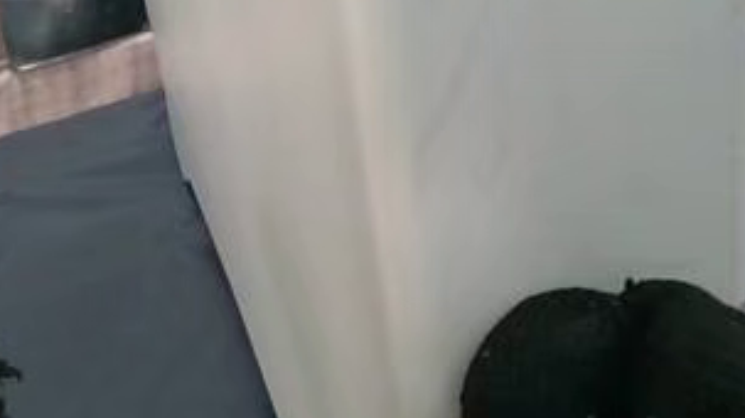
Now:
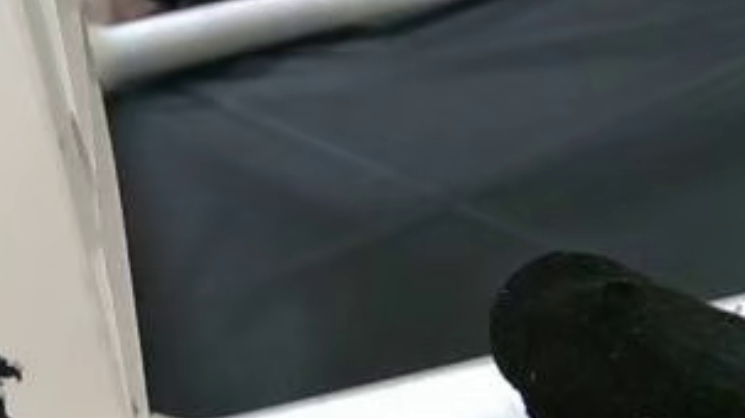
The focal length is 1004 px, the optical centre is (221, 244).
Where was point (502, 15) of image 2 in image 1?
hidden
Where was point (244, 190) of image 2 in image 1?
hidden
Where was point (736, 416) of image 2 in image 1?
on the gripper
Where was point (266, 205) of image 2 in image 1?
hidden
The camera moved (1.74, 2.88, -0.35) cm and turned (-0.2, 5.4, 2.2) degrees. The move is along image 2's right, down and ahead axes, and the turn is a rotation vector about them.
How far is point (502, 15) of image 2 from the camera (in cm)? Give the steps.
Match in image 1: hidden, so can't triangulate
Depth by eye ~ 59.9 cm
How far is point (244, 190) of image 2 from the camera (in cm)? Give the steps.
Match in image 1: hidden, so can't triangulate
Depth by eye ~ 43.6 cm
